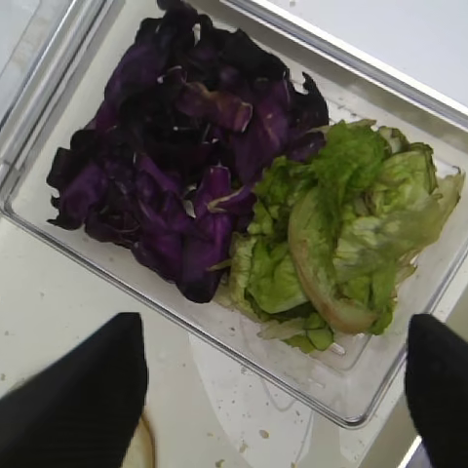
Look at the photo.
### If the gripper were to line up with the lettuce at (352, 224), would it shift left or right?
right

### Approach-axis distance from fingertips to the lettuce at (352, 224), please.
10cm

